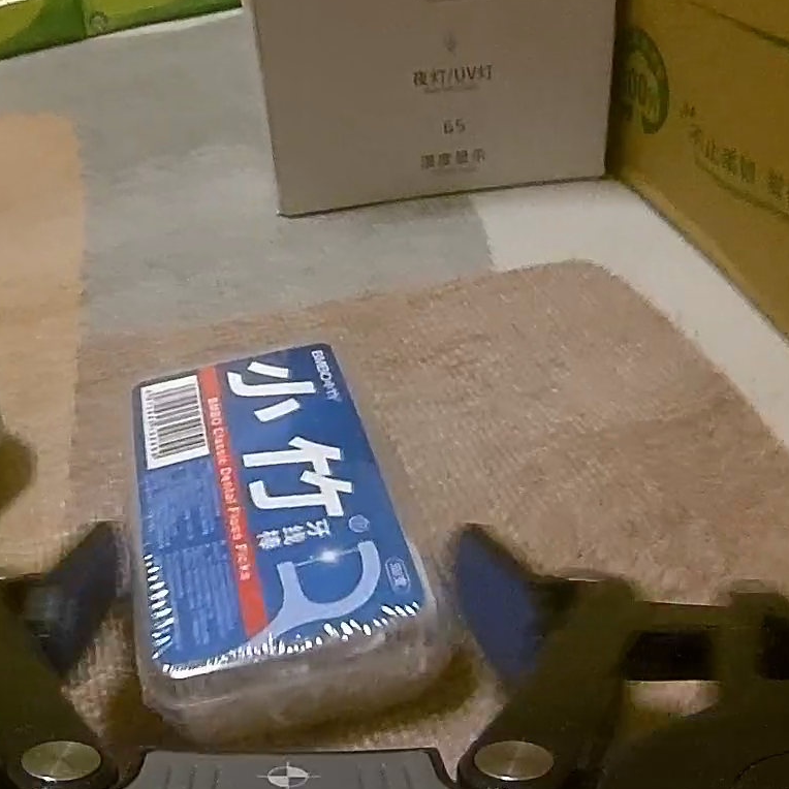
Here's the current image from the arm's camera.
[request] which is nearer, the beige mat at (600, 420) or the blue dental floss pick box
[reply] blue dental floss pick box
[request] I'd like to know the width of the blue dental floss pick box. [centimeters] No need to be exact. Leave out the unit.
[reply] 4
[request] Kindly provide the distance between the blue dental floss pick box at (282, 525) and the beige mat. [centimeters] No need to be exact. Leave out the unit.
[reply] 10
